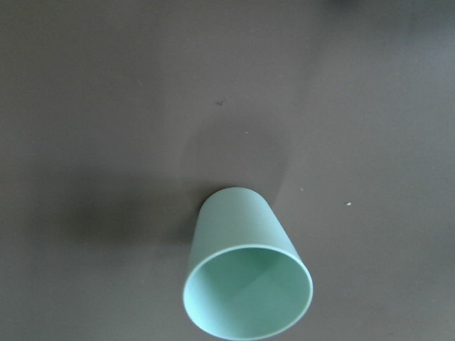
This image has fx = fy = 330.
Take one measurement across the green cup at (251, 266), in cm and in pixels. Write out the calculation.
Actual size ≈ 7.2 cm
Endpoints: (189, 255), (311, 277)
Size in pixels = √((311 − 189)² + (277 − 255)²) = 124 px
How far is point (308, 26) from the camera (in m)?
0.205
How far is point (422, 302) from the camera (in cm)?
33.2
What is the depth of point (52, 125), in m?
0.219
